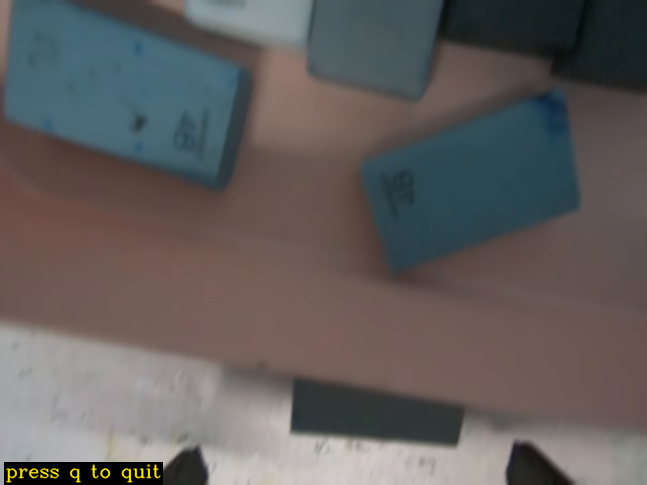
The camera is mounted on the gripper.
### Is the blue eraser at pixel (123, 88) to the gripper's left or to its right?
Left.

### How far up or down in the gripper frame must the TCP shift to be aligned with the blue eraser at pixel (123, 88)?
Up 0.083 meters.

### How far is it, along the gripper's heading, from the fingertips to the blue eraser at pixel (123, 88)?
About 0.017 meters.

